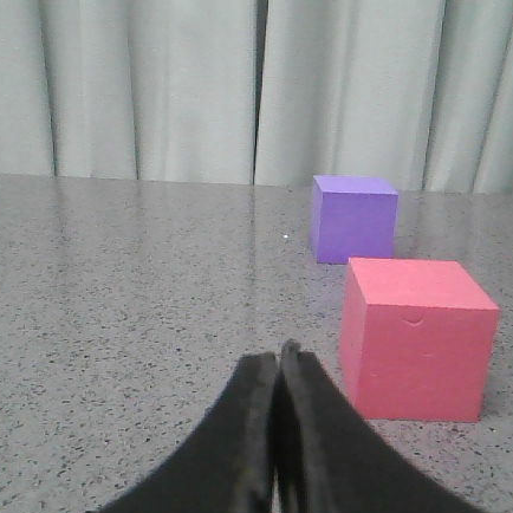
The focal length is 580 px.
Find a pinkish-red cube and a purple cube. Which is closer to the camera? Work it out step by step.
Pinkish-red cube: at (419, 325), depth ~ 25.9 cm
Purple cube: at (352, 207), depth ~ 45.5 cm
Depths: 25.9 < 45.5
Closer to the camera: pinkish-red cube
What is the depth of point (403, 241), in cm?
53.5
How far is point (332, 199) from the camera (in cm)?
45.2
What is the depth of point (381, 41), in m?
0.660
